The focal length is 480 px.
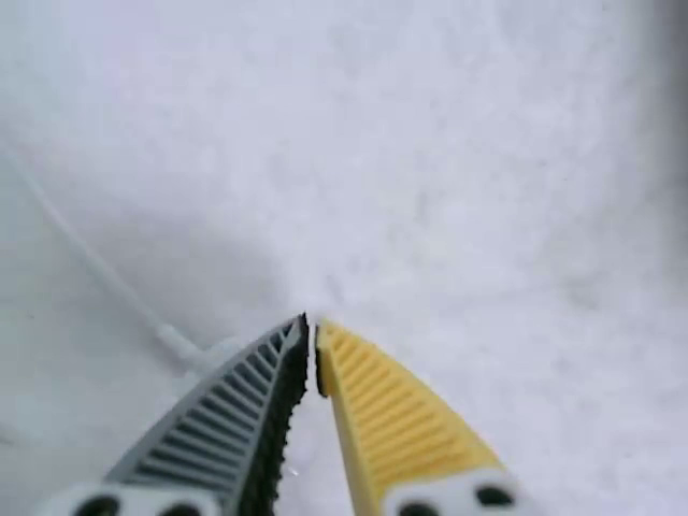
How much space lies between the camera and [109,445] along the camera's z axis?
0.510 feet

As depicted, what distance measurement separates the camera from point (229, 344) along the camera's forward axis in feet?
0.462

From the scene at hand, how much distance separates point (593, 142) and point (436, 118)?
0.039 m

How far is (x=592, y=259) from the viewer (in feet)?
0.427

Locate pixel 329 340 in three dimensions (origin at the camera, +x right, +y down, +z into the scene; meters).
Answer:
(-0.004, 0.020, 0.121)

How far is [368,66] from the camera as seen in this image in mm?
110

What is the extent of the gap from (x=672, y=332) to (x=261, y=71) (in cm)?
13.3

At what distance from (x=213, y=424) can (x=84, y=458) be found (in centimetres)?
9.6

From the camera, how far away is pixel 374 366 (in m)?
0.111

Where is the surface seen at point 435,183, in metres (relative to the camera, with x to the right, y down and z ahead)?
(0.023, -0.019, 0.121)

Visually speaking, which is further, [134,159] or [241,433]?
[134,159]

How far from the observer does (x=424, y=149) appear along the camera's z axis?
118 mm

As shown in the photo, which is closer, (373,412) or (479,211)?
(373,412)

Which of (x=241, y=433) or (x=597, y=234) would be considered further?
(x=597, y=234)

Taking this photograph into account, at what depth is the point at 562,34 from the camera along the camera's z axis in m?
0.107

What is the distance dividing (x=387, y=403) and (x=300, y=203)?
0.177ft

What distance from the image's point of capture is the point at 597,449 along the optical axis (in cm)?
15.7
